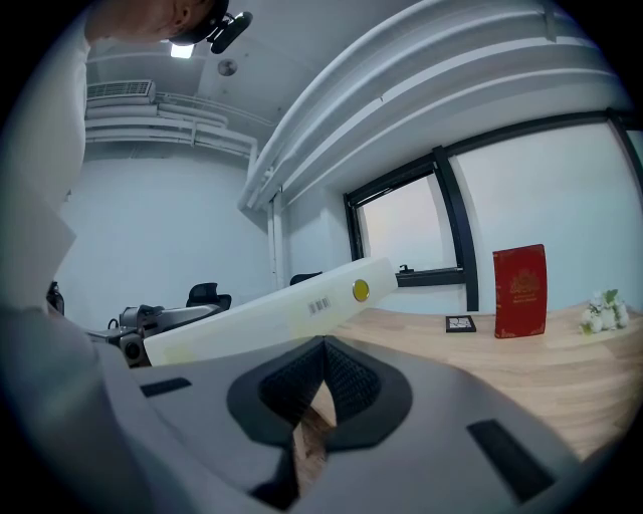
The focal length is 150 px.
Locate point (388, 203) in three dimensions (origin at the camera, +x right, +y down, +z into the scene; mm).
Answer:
(560, -484, 1211)

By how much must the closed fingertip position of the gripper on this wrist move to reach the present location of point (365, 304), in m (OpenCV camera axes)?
(0.057, 0.002, 0.069)

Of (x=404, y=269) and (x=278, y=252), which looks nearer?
(x=404, y=269)

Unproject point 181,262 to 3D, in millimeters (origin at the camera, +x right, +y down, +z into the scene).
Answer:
(-1605, 37, 1348)

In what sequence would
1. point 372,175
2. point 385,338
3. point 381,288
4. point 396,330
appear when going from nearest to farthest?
point 381,288 → point 385,338 → point 396,330 → point 372,175

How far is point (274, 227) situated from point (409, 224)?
1.357 metres

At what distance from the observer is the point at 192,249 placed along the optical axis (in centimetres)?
144.5

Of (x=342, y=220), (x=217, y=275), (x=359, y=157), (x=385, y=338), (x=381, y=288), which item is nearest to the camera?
(x=381, y=288)

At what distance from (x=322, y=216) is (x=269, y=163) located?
2.150 feet

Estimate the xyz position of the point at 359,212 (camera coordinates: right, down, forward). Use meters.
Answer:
(0.353, -0.463, 1.441)

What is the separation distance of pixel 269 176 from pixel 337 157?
934mm

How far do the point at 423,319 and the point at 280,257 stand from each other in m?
1.421

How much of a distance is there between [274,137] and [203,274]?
160.3cm

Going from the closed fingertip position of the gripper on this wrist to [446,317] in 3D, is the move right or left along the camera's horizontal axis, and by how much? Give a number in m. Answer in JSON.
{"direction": "right", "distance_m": 0.561}

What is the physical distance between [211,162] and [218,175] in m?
0.245

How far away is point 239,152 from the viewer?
63.89 inches

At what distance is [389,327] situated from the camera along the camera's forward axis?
612mm

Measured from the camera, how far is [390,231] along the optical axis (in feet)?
3.990

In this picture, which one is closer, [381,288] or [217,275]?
[381,288]

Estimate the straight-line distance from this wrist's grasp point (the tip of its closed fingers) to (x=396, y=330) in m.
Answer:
0.609

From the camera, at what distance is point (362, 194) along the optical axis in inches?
52.57

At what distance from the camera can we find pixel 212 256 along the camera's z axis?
158.8 centimetres

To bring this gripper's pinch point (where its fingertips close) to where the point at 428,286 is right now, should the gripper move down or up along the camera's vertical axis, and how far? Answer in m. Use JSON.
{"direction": "down", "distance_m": 0.145}

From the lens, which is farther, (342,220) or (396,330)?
(342,220)

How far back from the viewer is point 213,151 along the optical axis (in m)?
1.650

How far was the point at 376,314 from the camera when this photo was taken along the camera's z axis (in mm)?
837

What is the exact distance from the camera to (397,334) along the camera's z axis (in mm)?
529
